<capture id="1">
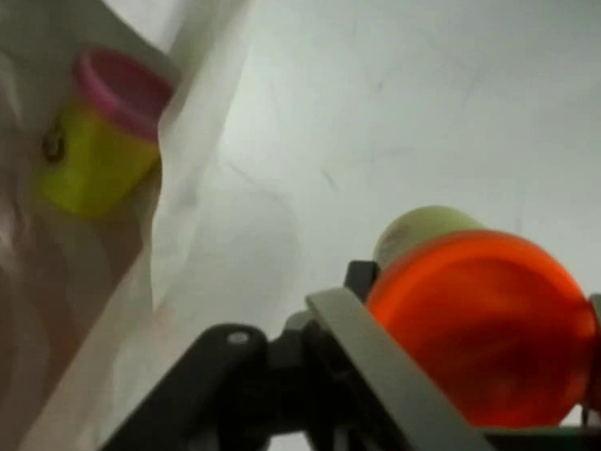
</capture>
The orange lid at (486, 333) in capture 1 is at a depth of 12.7 centimetres.
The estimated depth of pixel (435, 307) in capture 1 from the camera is 12.7 centimetres.
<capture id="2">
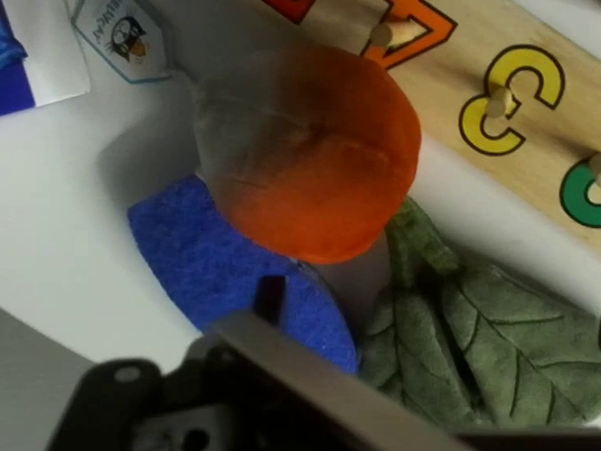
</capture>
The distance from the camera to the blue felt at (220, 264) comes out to 26.8 centimetres.
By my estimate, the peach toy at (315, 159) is 18.2 centimetres from the camera.
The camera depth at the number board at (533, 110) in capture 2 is 20.6 centimetres.
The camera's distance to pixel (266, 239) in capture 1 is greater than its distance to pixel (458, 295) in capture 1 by 14.1 centimetres.
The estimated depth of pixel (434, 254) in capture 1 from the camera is 12.6 centimetres.
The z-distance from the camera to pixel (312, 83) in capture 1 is 25.7 centimetres.
